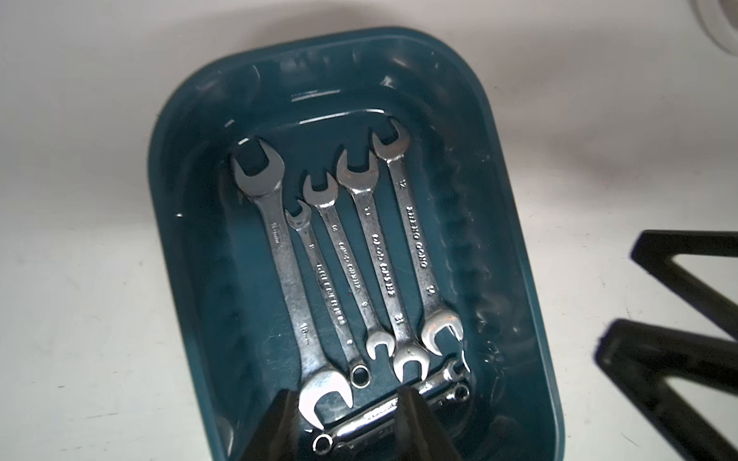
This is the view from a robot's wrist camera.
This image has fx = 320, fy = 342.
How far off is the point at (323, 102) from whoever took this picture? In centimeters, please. 19.6 centimeters.
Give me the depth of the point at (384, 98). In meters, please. 0.204 meters.
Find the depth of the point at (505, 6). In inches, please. 9.3 inches.
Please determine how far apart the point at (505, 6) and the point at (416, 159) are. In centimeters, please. 13.0 centimeters.
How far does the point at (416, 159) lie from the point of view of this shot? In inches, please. 8.6 inches.
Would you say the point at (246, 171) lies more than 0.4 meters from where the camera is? No.
